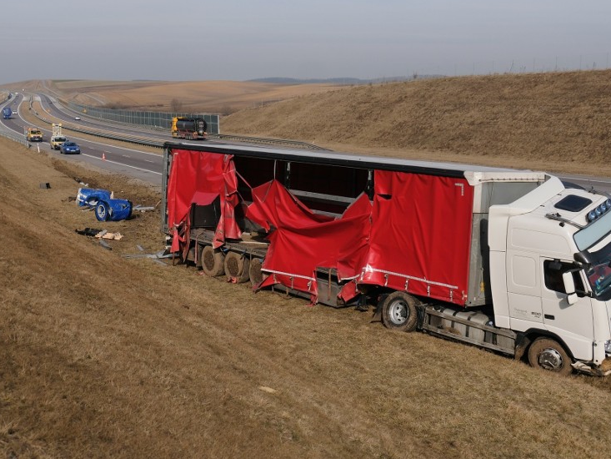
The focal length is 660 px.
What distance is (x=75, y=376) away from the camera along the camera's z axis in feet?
25.8

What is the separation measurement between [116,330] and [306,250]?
5.57 meters

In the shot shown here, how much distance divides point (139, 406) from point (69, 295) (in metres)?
4.80

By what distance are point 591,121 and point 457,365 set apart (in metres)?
47.7

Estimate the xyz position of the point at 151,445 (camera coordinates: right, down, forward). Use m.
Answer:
(-1.55, 2.17, 6.69)

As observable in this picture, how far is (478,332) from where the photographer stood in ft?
38.4

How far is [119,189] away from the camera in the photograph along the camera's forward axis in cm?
3314

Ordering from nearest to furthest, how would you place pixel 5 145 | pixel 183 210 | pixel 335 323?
1. pixel 335 323
2. pixel 183 210
3. pixel 5 145

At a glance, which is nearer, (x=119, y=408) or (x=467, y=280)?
(x=119, y=408)

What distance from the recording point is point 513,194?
12.2m

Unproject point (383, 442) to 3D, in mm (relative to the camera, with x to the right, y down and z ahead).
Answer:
(945, 2596, 8025)

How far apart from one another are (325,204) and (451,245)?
6458 millimetres

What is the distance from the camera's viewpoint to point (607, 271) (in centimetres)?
1043

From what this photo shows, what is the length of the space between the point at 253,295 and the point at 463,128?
163 ft

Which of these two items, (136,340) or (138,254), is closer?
(136,340)

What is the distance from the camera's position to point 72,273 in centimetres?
1348

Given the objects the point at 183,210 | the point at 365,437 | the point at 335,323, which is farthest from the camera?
the point at 183,210

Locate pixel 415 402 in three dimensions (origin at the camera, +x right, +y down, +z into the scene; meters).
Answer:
(1.61, 2.52, 9.60)

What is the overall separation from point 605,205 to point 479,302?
2.72 metres

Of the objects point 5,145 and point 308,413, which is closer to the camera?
point 308,413

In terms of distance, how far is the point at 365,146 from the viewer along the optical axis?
65.5 meters

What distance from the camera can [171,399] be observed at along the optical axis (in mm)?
7880

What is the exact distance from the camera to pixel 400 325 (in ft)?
42.1
